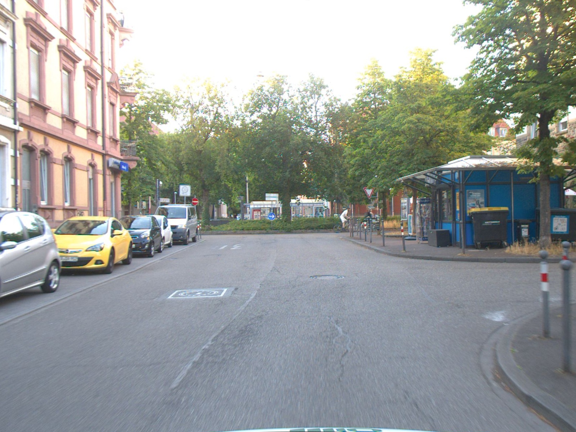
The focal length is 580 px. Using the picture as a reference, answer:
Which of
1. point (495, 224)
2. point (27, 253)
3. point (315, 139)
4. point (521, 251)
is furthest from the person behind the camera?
point (315, 139)

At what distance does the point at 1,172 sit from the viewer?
20039 mm

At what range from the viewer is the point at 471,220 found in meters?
20.2

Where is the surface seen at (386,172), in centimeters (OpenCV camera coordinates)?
(509, -215, 2987)

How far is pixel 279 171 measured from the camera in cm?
4807

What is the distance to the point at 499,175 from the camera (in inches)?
797

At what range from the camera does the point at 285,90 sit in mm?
47125

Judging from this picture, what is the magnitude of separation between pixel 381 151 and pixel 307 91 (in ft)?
54.0

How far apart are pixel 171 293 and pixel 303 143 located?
33.1 metres

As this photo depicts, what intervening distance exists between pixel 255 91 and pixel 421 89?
21.0 m

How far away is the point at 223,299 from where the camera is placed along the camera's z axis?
34.0 ft

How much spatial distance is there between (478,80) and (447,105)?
9.87ft

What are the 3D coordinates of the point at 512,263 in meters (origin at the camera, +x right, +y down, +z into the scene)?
(6.37, 1.29, 16.32)

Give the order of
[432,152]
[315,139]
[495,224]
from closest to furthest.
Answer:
[495,224], [432,152], [315,139]

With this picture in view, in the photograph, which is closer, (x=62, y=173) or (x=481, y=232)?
(x=481, y=232)

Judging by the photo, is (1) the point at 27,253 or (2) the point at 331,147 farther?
(2) the point at 331,147

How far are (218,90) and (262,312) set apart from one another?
1525 inches

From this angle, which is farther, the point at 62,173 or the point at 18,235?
the point at 62,173

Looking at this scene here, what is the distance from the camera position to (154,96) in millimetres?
38733

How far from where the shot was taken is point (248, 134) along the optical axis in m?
49.0

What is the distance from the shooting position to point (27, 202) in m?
22.2

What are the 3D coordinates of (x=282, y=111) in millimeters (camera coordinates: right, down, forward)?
(-439, -7649, 44388)

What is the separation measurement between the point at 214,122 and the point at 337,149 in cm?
987
